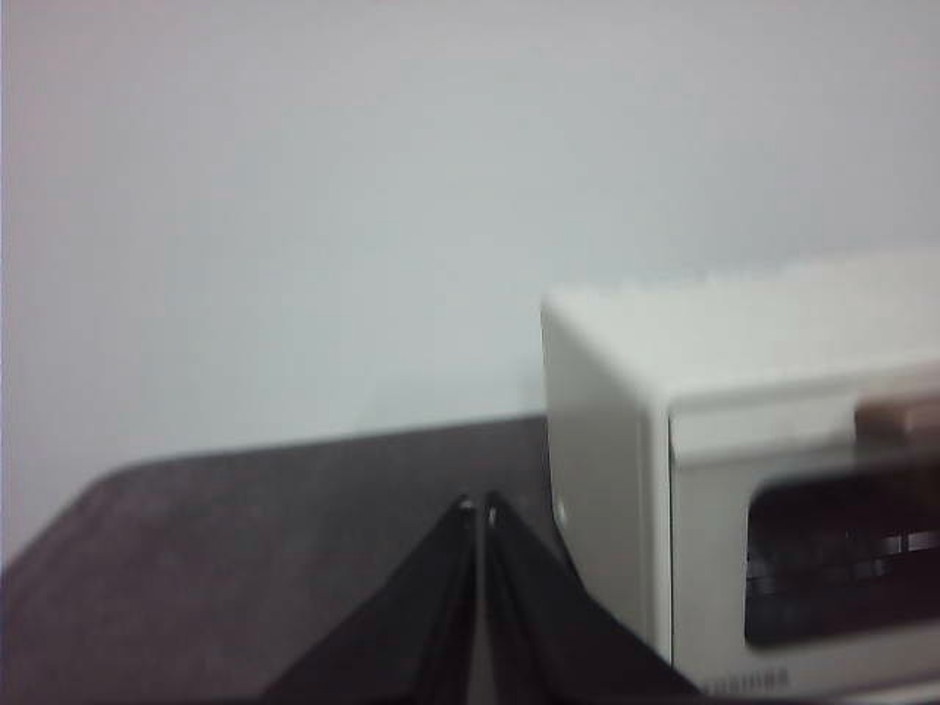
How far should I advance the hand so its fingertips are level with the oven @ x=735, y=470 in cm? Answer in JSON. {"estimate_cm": 12.0}
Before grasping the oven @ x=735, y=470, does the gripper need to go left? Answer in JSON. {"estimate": false}
